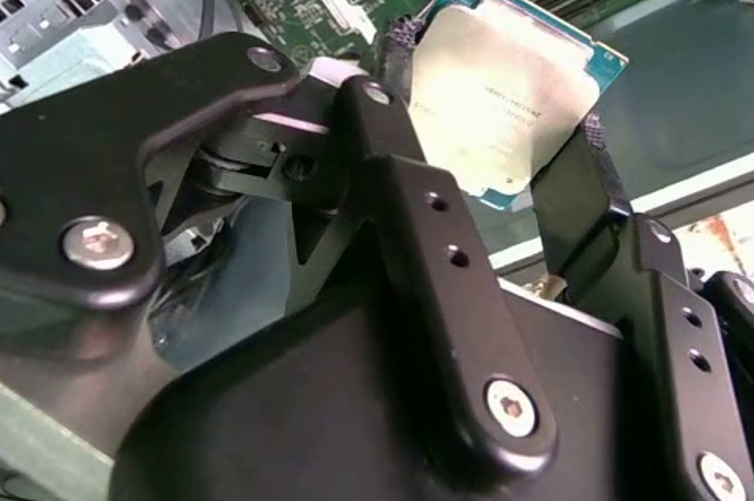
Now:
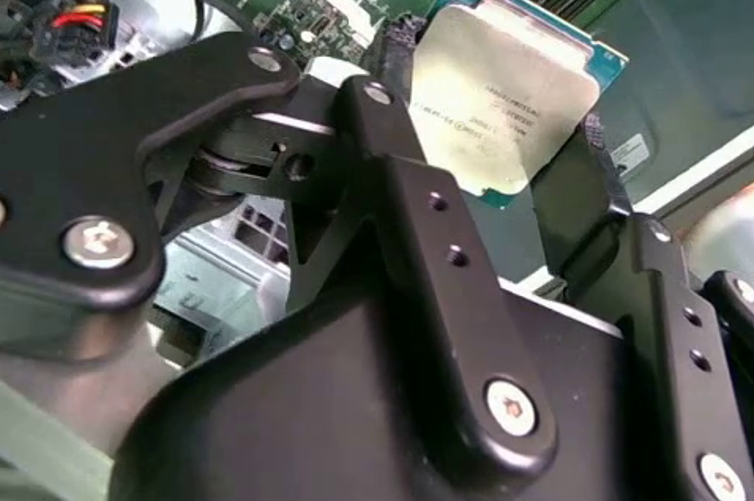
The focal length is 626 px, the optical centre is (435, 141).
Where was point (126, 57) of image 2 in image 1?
out of view
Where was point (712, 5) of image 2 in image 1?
[661, 61]
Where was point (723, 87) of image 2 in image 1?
[660, 138]
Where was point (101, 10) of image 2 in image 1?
out of view
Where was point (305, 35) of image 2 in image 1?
out of view
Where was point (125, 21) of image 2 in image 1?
out of view
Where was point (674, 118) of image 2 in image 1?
hidden
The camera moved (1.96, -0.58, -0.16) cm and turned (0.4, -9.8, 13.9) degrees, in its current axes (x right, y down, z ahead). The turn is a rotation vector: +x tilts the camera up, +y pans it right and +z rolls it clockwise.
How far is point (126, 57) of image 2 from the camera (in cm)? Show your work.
Match in image 1: out of view, so can't triangulate
Depth ~ 35.3 cm
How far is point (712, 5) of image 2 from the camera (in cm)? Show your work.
Match in image 1: (661, 61)
Lens distortion: small
With the camera's turn undone = (661, 61) rotated by (-0.4, 9.8, -13.9) degrees = (761, -10)
Parallax in x = 761 - 712 = 49 px
Pixels from centre = 761 - 435 = 326 px
Depth = (focal length * move right - pixels from centre * move ahead) / parallax = (626 * 1.96 - 326 * (-0.16)) / 49 = (1226.96 - (-52.16)) / 49 = 1279.12 / 49 = 26.1 cm
